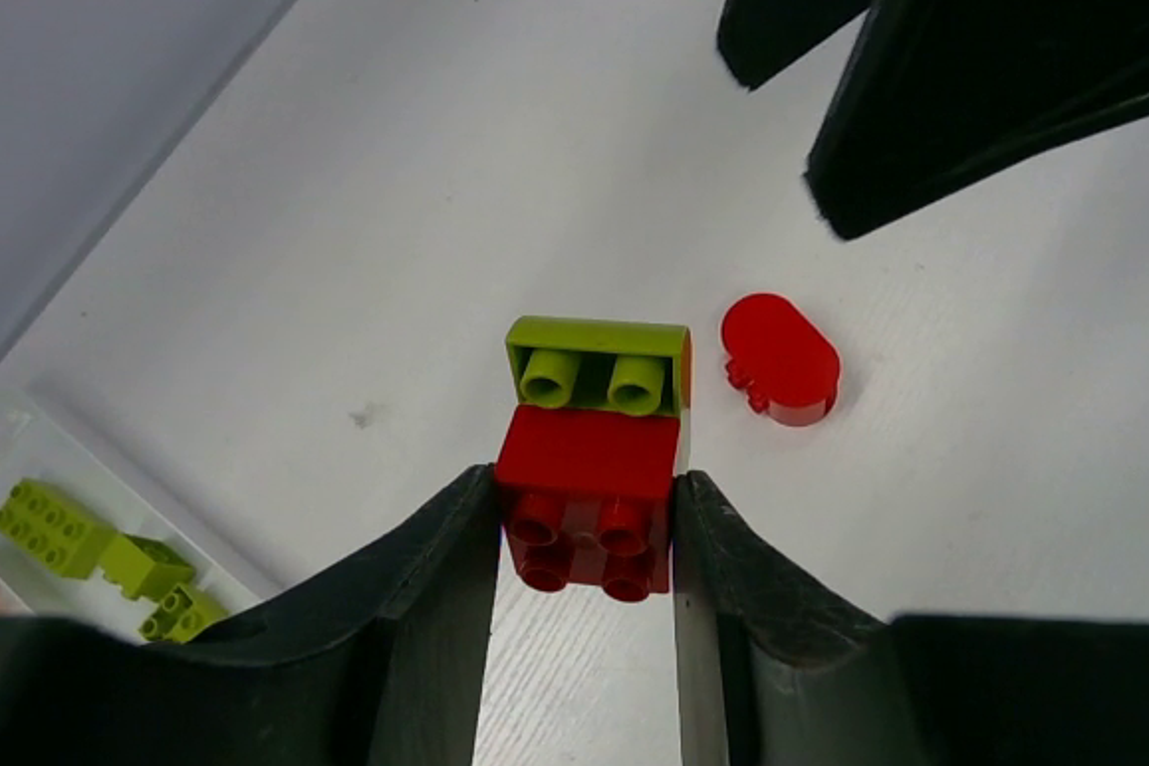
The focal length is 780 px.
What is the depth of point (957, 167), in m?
0.102
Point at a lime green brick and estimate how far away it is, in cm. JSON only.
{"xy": [54, 526], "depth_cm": 42.2}
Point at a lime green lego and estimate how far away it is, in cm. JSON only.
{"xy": [584, 366], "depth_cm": 14.3}
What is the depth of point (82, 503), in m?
0.444
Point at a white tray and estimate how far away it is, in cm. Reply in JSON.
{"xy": [32, 437], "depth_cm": 47.2}
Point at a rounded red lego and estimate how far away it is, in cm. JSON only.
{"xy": [782, 362], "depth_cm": 35.5}
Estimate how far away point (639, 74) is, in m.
0.464
